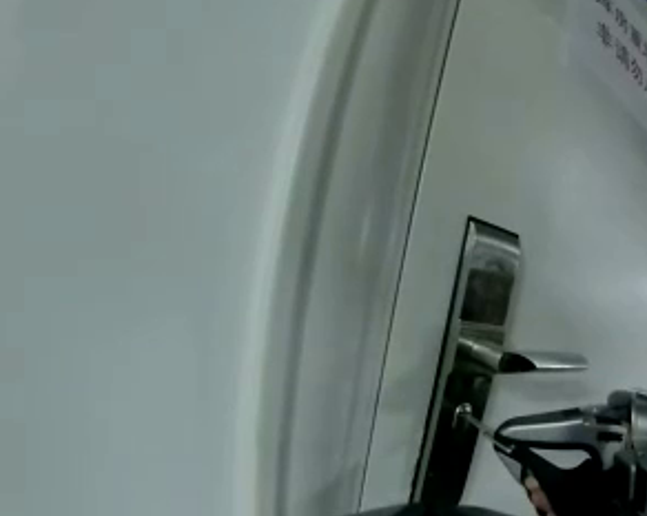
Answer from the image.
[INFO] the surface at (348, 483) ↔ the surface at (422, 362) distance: 5 inches.
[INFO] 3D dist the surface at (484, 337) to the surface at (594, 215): 10 inches.
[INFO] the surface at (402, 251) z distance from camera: 11 inches.
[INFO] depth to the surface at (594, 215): 14 inches.
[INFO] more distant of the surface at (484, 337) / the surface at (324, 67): The surface at (484, 337).
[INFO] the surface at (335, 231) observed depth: 10 inches.
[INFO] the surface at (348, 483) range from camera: 10 inches.
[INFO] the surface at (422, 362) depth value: 11 inches.
